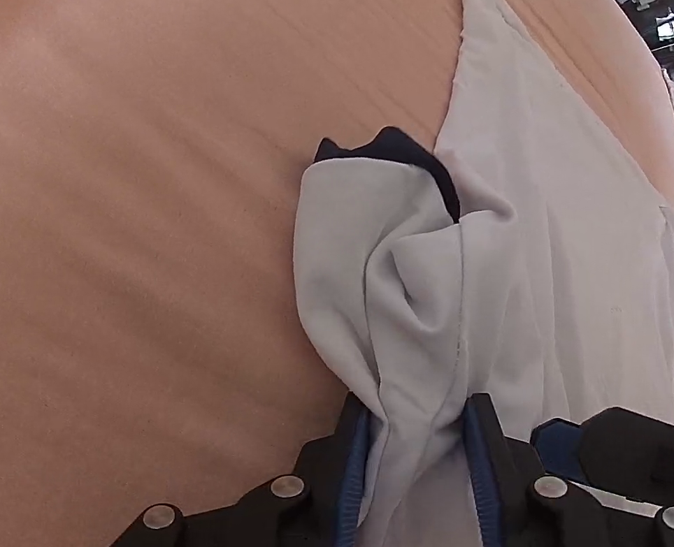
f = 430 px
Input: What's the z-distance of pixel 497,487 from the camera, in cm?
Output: 8.0
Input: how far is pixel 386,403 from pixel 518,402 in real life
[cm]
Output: 5.1
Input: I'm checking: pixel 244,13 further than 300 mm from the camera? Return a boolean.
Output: false
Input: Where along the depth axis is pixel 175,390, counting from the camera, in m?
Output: 0.122
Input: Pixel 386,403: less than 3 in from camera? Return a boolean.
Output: false
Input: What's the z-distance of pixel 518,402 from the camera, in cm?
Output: 13.6
